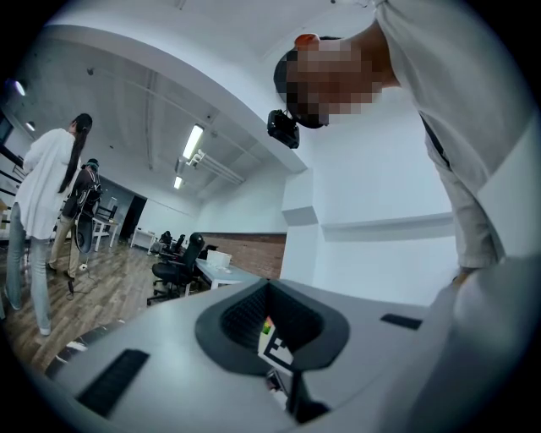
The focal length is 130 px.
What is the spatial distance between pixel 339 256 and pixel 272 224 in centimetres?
100.7

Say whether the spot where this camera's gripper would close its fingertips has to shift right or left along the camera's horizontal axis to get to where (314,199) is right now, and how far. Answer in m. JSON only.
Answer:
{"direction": "right", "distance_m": 0.449}

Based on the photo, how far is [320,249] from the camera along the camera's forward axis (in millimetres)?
1216

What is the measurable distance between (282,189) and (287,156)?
69.4 cm

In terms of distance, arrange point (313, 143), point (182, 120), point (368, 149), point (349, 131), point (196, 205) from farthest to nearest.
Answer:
point (196, 205) → point (182, 120) → point (313, 143) → point (349, 131) → point (368, 149)

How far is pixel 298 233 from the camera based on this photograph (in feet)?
4.595

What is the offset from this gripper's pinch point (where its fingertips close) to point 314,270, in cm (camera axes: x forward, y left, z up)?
(100.2, -41.2, -44.9)

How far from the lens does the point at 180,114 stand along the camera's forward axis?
196.5cm

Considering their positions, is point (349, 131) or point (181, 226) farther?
point (181, 226)

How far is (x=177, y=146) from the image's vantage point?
2.929 m

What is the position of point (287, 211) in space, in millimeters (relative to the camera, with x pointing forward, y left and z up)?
(1439, -201, 67)

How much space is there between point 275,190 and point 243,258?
1351 millimetres

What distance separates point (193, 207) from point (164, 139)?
3227 mm

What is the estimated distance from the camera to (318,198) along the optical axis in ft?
4.290

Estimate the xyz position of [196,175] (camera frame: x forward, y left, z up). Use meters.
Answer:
(3.934, 2.540, 1.432)

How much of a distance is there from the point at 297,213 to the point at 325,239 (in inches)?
16.58

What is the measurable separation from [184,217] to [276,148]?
17.621 ft

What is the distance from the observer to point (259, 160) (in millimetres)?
2807

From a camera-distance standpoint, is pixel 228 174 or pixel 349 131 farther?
pixel 228 174

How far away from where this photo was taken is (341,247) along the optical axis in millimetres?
1172

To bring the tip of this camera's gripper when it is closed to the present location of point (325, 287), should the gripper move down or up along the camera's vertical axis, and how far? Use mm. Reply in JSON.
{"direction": "down", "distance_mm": 661}

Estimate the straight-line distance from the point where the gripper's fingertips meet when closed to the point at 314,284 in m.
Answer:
1.214

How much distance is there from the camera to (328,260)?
122.7 centimetres

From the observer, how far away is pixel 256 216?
2232 millimetres

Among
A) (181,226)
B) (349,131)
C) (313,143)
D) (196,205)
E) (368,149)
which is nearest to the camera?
(368,149)

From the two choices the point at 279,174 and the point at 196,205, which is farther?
the point at 196,205

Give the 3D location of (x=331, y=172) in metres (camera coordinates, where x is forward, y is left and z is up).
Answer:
(1.375, -0.727, 0.530)
